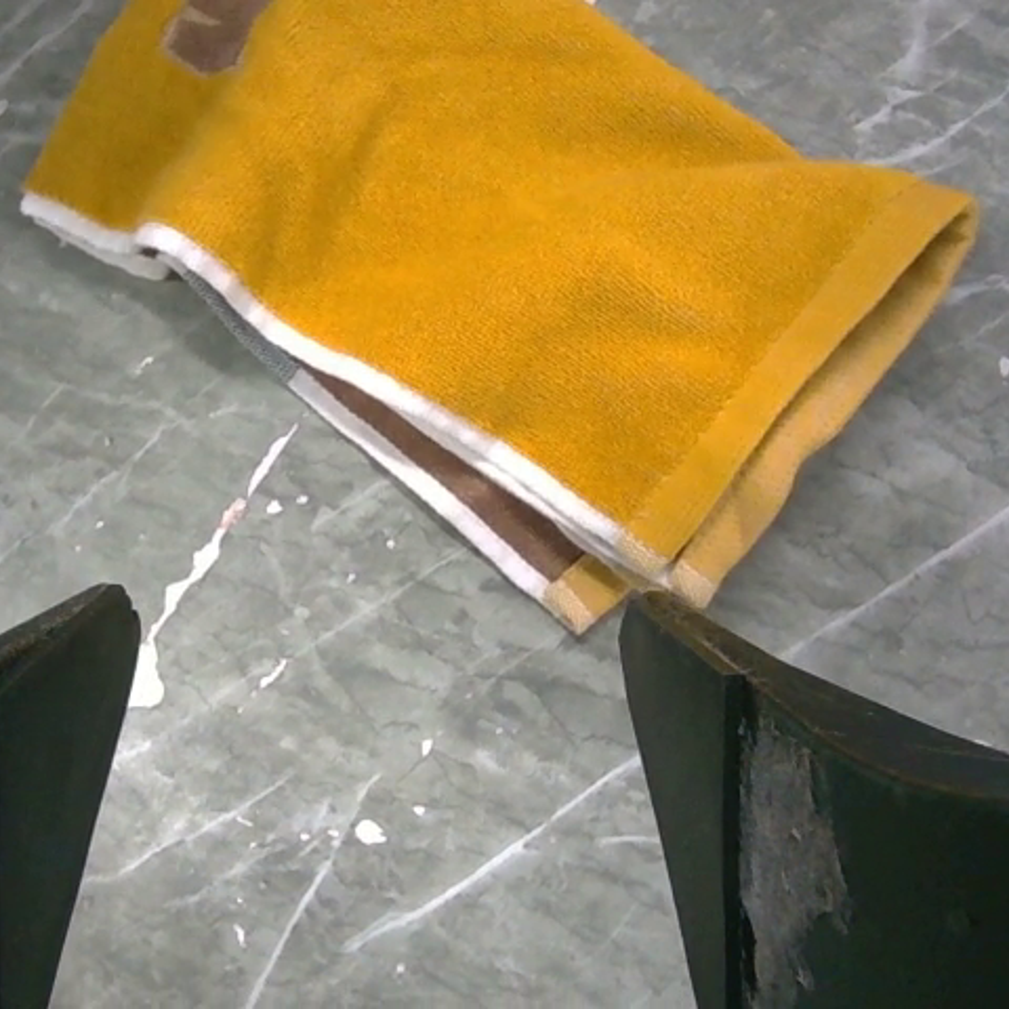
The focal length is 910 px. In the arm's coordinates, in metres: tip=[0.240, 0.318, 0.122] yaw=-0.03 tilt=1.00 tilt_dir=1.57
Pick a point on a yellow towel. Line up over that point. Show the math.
Yellow towel: at (589, 303)
Spot straight below the gripper: (417, 615)
Error right in the image: about 0.047 m
Error up in the image: about 0.080 m
Image right, in the arm's axes = (cos(yaw), sin(yaw)) = (cos(-0.03), sin(-0.03)) = (1.000, -0.030)
Image up, in the arm's axes = (-sin(yaw), cos(yaw)) = (0.030, 1.000)
Move = error right * image right + error up * image up = 0.047 * (1.000, -0.030) + 0.080 * (0.030, 1.000) = (0.049, 0.079) m
Goal = tip + move = (0.240, 0.318) + (0.049, 0.079) = (0.289, 0.397) m
Distance to move = sqrt(0.049^2 + 0.079^2) = 0.093 m
Lined up to begin with (within 0.02 m)? 0.093 >= 0.02, so no
